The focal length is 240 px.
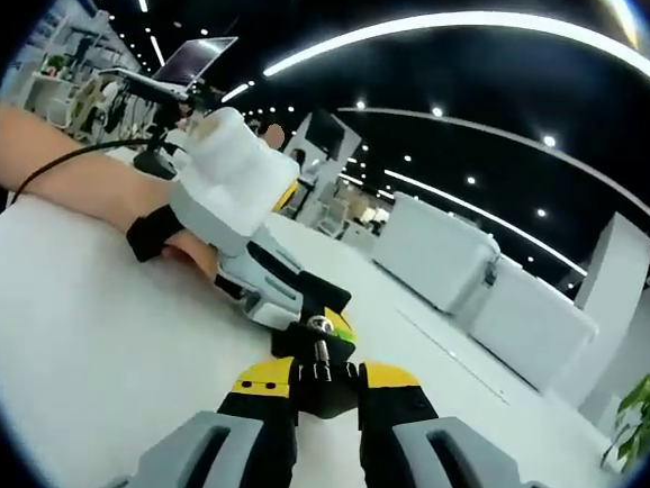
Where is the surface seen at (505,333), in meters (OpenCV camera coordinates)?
(0.498, 0.248, 0.483)

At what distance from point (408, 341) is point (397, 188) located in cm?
507.3

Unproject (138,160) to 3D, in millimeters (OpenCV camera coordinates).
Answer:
(-331, -149, 306)

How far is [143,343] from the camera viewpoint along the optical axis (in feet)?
0.301

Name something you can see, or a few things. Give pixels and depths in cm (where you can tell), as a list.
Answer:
- forearm (86, 184)
- screw knob (319, 325): 16.2 cm

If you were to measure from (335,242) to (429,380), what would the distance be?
61.9 centimetres

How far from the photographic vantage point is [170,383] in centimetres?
8.3

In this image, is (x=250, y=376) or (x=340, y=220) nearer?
(x=250, y=376)

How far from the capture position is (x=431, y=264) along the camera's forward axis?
2.325 feet

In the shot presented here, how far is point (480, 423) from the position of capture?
0.164m

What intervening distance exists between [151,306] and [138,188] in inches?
3.48

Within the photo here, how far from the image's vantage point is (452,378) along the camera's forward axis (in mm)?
252

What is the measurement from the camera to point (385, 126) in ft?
13.966

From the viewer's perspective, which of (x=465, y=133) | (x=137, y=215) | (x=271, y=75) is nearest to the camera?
(x=137, y=215)

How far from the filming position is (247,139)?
0.115 metres

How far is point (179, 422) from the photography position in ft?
0.220

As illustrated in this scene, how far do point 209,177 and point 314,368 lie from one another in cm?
11.7

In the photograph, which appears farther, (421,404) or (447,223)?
(447,223)
